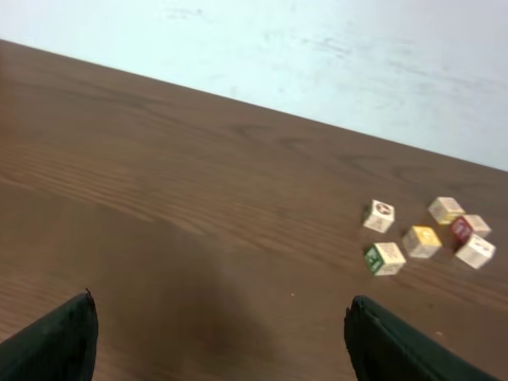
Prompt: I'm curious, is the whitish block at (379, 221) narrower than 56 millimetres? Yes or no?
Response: Yes

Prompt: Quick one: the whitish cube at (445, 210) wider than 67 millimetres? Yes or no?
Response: No

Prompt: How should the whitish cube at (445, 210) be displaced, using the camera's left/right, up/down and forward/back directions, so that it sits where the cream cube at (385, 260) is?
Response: Left by 136 millimetres, down by 55 millimetres, back by 98 millimetres

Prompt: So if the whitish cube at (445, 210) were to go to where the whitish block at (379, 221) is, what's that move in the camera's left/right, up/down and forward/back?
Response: Left by 114 millimetres, down by 14 millimetres, back by 35 millimetres

